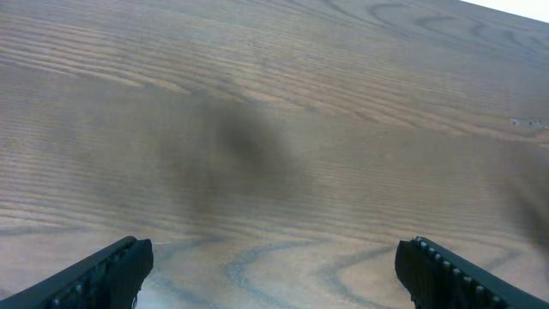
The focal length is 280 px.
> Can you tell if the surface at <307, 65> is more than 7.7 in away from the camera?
Yes.
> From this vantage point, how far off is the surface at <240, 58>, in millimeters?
Around 412 mm.
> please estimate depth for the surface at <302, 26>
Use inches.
Around 18.4 in.
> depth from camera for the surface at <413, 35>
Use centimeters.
Around 52.4 cm.
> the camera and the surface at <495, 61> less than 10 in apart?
No.
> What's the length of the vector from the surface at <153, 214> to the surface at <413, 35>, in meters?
Around 0.537 m.
